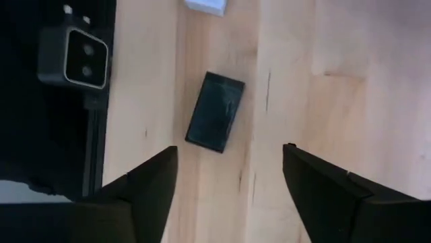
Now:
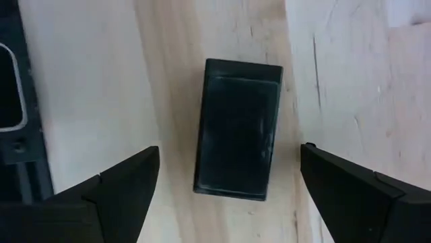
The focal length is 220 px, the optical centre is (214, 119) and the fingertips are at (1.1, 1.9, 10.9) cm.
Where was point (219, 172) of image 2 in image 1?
[200, 130]
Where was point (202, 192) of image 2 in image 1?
[189, 141]
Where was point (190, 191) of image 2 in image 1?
[183, 139]
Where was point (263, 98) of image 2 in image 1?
[231, 97]
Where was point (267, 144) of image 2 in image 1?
[228, 121]
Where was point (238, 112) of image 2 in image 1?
[217, 101]
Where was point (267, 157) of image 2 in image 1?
[227, 127]
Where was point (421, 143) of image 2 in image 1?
[319, 141]
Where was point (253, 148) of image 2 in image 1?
[220, 121]
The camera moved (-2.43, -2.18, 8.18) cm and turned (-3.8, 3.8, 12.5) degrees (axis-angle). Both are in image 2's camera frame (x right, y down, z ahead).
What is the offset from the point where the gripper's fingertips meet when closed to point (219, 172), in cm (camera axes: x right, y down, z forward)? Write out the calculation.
Match in image 1: (200, 130)
Lens distortion: small
With the camera's turn undone = (200, 130) rotated by (3.8, -3.8, -12.5) degrees = (187, 120)
Shift in y = 120 - 172 = -52 px
Pixels from centre = 120 - 119 = 1 px
Depth = (focal length * move down - pixels from centre * move ahead) / shift = (220 * (-2.18) - 1 * 8.18) / (-52) = (-479.6 - 8.18) / (-52) = -487.78 / (-52) = 9.4 cm
Right of the camera = (x - centre x) * depth / focal length = (219 - 214) * 9.4 / 220 = 0.2 cm
Down from the camera = (y - centre y) * depth / focal length = (172 - 119) * 9.4 / 220 = 2.3 cm
From the fingertips = (right, down, depth) - fingertips = (0.2, 2.3, 9.4) - (1.1, 1.9, 10.9) = (-0.9, 0.4, -1.5) cm
Between the fingers? yes
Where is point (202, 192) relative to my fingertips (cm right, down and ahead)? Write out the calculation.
Match in image 1: (189, 141)
Lens distortion: small
With the camera's turn undone = (189, 141) rotated by (3.8, -3.8, -12.5) degrees = (178, 133)
Shift in y = 133 - 192 = -59 px
Pixels from centre = 133 - 119 = 14 px
Depth = (focal length * move down - pixels from centre * move ahead) / shift = (220 * (-2.18) - 14 * 8.18) / (-59) = (-479.6 - 114.52) / (-59) = -594.12 / (-59) = 10.1 cm
Right of the camera = (x - centre x) * depth / focal length = (202 - 214) * 10.1 / 220 = -0.6 cm
Down from the camera = (y - centre y) * depth / focal length = (192 - 119) * 10.1 / 220 = 3.4 cm
From the fingertips = (right, down, depth) - fingertips = (-0.6, 3.4, 10.1) - (1.1, 1.9, 10.9) = (-1.7, 1.5, -0.8) cm
Between the fingers? maybe
